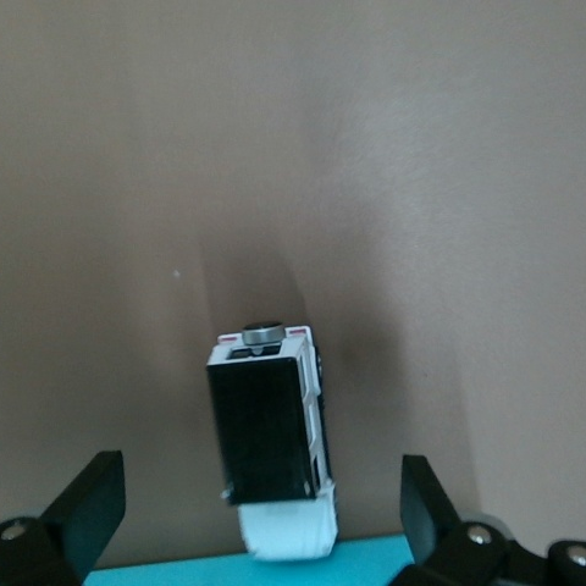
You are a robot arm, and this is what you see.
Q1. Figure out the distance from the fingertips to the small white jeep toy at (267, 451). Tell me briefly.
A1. Looks like 4.6 centimetres.

